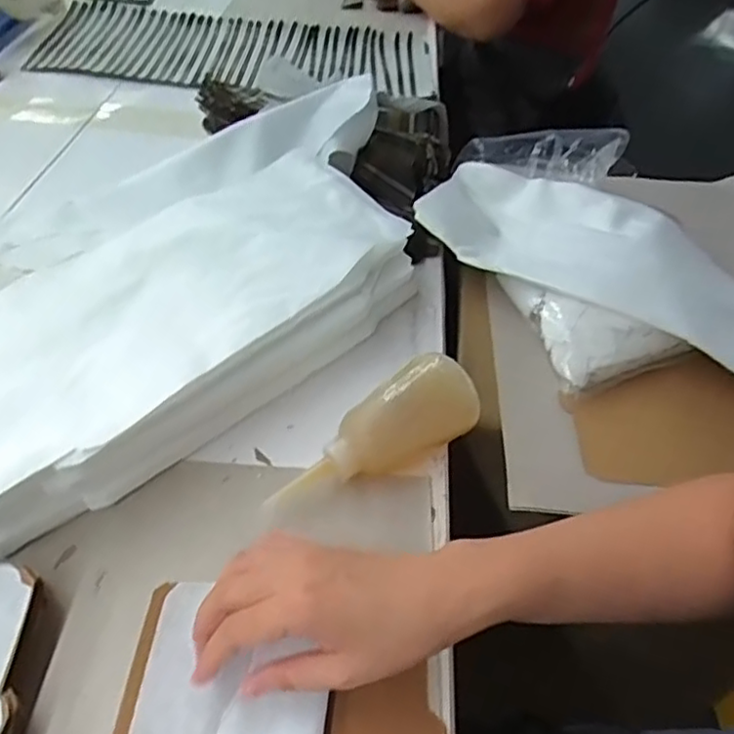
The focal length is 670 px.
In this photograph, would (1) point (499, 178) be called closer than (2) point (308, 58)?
Yes

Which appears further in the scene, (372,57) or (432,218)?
(372,57)

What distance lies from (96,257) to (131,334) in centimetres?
9.2

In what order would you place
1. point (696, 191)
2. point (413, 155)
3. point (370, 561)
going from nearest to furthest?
point (370, 561)
point (413, 155)
point (696, 191)

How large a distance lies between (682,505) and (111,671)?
362 millimetres

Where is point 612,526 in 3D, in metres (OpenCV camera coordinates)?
(0.149, 0.097, 0.404)

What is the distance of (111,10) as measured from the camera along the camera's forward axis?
3.512 ft

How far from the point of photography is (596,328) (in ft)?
1.977

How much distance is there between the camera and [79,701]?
0.380 meters

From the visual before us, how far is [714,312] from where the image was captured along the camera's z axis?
2.077 feet

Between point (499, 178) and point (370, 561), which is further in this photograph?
point (499, 178)

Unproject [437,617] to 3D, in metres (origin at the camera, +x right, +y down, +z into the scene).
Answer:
(0.037, 0.132, 0.352)

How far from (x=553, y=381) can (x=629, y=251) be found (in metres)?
0.154

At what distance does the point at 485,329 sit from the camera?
0.639 metres

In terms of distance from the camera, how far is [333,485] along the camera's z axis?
0.471 m

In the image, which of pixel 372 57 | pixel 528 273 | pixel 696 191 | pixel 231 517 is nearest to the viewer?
pixel 231 517

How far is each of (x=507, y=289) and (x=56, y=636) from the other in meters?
0.478

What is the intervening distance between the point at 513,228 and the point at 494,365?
7.84 inches

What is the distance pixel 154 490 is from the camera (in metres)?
0.480

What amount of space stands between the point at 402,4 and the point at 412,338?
860 mm

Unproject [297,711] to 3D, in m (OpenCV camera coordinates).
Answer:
(-0.039, 0.192, 0.371)

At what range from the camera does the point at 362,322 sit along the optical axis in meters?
0.583

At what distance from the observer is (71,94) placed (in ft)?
3.077
